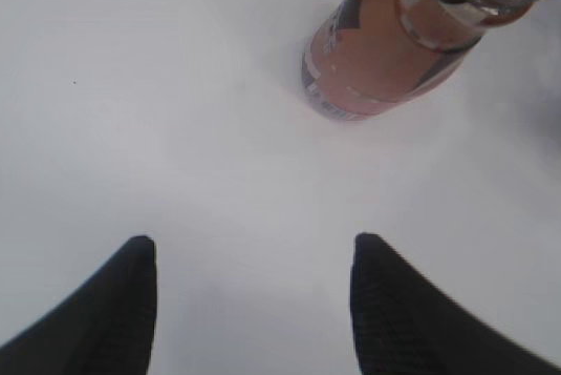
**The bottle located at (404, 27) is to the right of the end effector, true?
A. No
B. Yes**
B.

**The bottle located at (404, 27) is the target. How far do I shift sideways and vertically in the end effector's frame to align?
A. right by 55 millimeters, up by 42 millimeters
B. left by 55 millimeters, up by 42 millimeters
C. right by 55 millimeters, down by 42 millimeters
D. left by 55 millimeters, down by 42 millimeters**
A.

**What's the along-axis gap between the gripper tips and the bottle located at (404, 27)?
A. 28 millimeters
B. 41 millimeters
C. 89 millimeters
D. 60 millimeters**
C.

